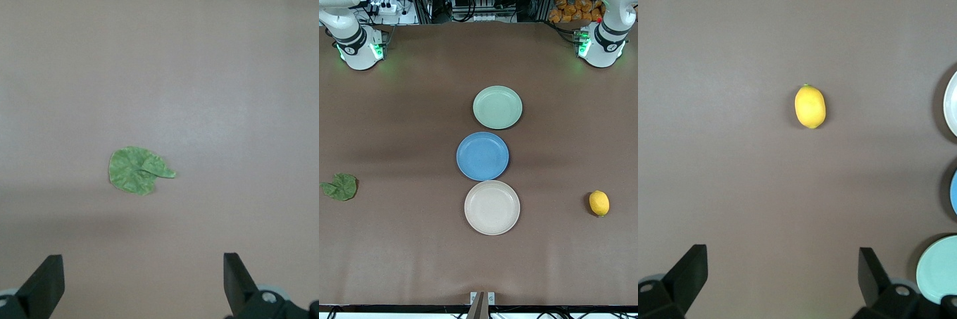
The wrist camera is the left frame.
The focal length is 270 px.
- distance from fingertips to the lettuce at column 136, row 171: 44.5 centimetres
